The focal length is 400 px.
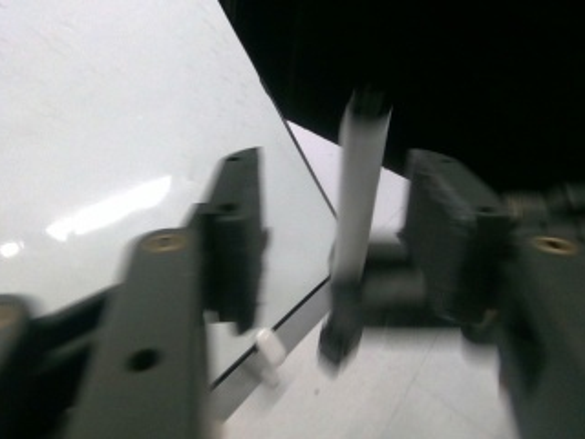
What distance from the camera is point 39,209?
0.18 m

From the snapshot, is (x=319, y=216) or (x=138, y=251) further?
(x=319, y=216)

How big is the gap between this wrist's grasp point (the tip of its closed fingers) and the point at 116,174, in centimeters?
14.1

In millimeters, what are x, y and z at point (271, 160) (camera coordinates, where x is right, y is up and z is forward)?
(-14, 41, 278)

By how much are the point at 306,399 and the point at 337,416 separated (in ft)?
0.07

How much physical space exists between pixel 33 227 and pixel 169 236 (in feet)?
0.42

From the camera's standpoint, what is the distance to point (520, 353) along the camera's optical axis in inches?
2.78

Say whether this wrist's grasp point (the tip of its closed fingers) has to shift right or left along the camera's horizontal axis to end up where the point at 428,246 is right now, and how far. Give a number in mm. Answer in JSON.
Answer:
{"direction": "right", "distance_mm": 26}

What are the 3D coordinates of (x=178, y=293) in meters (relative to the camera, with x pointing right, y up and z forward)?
(-0.019, -0.012, 0.066)

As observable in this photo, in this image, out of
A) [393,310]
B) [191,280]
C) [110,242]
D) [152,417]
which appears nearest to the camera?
[152,417]

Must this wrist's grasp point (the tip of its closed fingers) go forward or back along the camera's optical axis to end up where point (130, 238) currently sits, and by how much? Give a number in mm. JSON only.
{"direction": "forward", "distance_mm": 94}

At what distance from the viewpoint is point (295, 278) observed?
262 mm

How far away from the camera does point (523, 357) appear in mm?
69

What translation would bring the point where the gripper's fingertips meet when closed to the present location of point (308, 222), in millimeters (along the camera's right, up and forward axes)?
(2, -6, 176)

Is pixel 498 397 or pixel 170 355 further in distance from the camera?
pixel 498 397

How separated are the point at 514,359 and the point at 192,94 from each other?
230 mm

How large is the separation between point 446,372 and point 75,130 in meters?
0.27

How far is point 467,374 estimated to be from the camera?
0.27 meters

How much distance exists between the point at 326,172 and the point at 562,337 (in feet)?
1.35

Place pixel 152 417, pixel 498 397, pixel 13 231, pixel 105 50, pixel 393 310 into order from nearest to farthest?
1. pixel 152 417
2. pixel 393 310
3. pixel 13 231
4. pixel 105 50
5. pixel 498 397

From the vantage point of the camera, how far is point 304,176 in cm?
29.5

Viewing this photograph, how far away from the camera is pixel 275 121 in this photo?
291 mm

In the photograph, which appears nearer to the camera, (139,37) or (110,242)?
(110,242)

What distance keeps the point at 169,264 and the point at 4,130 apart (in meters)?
0.16

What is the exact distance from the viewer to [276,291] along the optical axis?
9.81 inches

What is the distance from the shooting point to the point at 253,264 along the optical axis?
90 mm

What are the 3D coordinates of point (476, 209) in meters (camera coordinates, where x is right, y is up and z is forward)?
(0.040, 0.002, 0.084)
